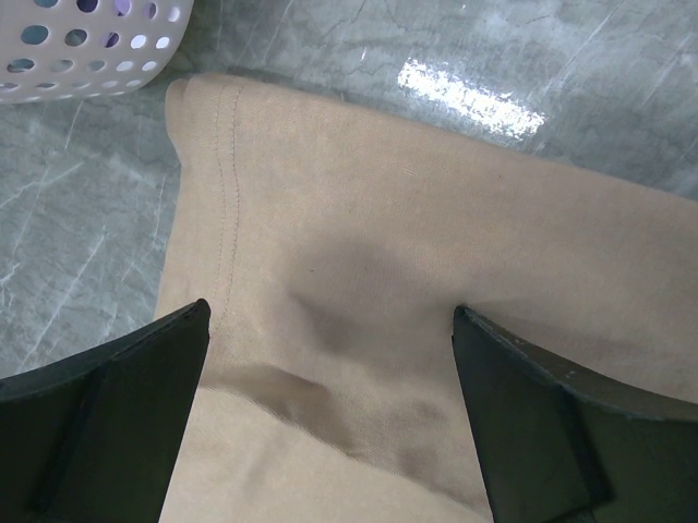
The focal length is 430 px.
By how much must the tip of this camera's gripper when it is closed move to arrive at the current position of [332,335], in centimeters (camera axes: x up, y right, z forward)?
(-1.0, 0.0, 2.1)

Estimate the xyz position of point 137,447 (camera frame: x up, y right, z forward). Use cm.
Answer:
(-4.3, -4.9, 10.0)

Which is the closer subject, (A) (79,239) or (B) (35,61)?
(B) (35,61)

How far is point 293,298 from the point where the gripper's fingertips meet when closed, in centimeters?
2.8

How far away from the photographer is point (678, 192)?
0.12 metres

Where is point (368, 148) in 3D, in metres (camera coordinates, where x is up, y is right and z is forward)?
(0.040, 0.007, 0.146)

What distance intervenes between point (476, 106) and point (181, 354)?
4.68 inches

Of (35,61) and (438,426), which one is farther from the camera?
(438,426)

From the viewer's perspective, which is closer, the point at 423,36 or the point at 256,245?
the point at 423,36

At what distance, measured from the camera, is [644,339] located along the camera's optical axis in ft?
0.41

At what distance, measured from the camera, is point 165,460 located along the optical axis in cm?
11.5

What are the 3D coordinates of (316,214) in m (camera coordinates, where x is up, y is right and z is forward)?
(0.019, -0.011, 0.160)

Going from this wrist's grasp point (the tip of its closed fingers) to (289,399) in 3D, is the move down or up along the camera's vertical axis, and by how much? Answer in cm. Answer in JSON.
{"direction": "down", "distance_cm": 4.1}

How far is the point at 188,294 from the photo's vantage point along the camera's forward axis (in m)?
0.20

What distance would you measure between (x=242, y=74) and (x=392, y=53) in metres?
0.06

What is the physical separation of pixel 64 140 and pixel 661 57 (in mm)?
262

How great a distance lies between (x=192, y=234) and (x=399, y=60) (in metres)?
0.12

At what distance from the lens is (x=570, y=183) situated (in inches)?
4.90

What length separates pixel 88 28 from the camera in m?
0.13

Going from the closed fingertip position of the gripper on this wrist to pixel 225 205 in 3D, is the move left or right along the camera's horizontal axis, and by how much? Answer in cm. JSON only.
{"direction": "left", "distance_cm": 4.5}

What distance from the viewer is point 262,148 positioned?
0.526 ft

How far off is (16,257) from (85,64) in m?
0.19

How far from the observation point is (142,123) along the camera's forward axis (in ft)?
0.66

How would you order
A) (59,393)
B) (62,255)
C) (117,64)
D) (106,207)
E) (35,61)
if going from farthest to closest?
1. (62,255)
2. (106,207)
3. (117,64)
4. (35,61)
5. (59,393)

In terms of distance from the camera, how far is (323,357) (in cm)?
17.5

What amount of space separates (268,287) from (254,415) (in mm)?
69

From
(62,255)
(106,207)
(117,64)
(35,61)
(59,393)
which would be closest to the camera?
(59,393)
